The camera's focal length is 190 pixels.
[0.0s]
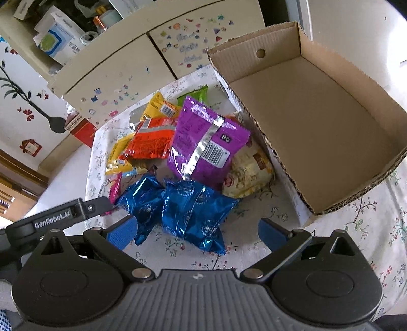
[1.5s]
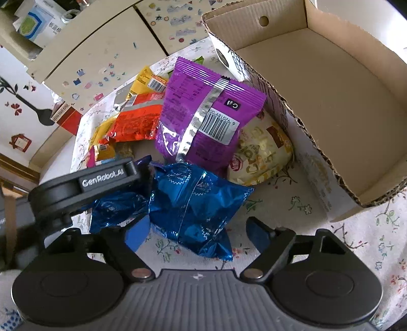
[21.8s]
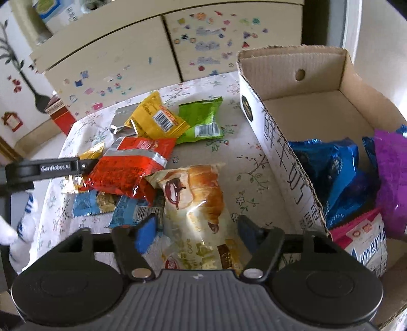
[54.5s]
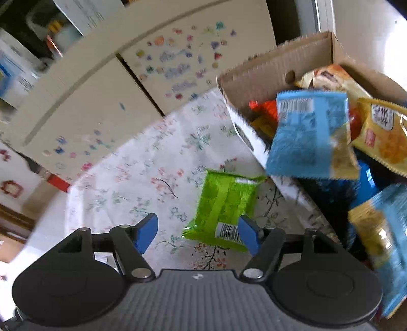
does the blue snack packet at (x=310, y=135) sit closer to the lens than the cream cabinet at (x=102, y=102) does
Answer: yes
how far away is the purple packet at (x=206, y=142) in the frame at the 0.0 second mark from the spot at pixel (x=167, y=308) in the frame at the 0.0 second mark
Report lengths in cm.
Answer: I'd say 16.8 cm.
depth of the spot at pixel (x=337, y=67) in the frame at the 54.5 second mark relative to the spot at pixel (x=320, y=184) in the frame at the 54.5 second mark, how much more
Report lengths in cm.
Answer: Around 3.6 cm deeper.
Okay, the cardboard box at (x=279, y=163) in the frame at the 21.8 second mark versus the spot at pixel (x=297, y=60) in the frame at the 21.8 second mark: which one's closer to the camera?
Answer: The cardboard box at (x=279, y=163) in the frame at the 21.8 second mark.
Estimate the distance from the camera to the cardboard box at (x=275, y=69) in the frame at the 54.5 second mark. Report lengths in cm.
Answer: It's about 17.4 cm away.
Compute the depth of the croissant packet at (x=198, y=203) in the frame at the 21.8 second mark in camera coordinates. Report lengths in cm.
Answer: Depth: 12.1 cm.
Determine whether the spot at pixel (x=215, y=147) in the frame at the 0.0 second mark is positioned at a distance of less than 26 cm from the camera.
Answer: yes
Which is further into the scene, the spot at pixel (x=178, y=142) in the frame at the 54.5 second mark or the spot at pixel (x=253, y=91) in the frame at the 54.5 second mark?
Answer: The spot at pixel (x=178, y=142) in the frame at the 54.5 second mark is deeper.
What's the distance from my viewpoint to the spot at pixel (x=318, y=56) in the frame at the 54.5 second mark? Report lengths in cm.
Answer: It's 17.4 cm away.
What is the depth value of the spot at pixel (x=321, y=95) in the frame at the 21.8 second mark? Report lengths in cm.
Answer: Somewhere near 22.6 cm.
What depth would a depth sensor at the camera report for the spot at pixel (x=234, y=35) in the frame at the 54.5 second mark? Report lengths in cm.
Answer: Roughly 24.7 cm from the viewpoint.
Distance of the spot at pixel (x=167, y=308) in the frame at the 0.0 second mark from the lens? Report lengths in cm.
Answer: It's about 4.1 cm away.
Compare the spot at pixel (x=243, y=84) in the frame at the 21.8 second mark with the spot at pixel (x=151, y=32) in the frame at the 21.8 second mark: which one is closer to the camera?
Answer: Closer: the spot at pixel (x=243, y=84) in the frame at the 21.8 second mark
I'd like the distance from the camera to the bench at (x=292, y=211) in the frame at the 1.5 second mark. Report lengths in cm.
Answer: 15.0 cm or so.
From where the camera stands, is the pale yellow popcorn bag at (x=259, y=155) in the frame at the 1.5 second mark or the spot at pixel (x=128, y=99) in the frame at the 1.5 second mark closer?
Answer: The pale yellow popcorn bag at (x=259, y=155) in the frame at the 1.5 second mark.
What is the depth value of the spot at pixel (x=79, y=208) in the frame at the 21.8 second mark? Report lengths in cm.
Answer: It's about 21.2 cm away.
